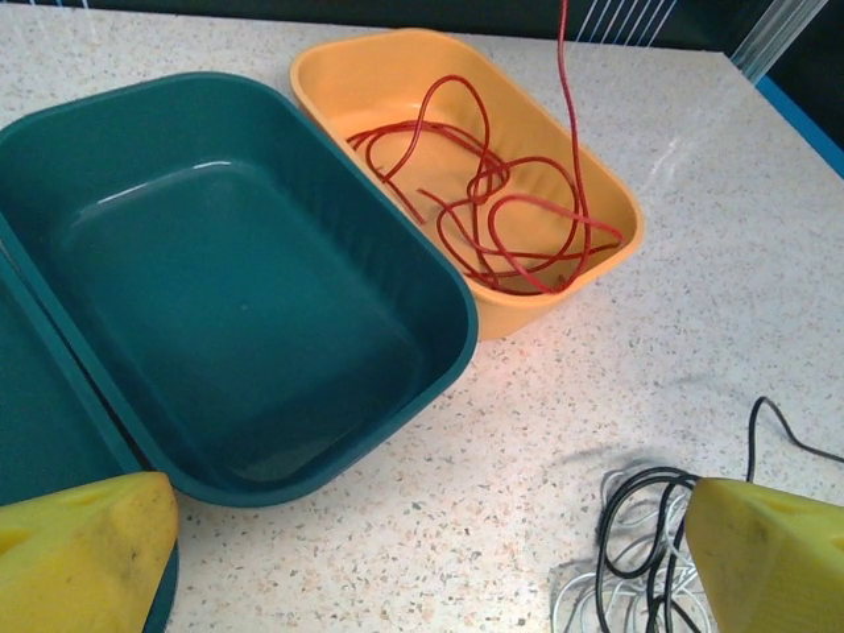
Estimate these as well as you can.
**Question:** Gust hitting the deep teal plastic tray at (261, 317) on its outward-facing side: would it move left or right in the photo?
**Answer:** right

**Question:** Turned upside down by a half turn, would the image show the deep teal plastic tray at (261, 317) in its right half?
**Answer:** yes

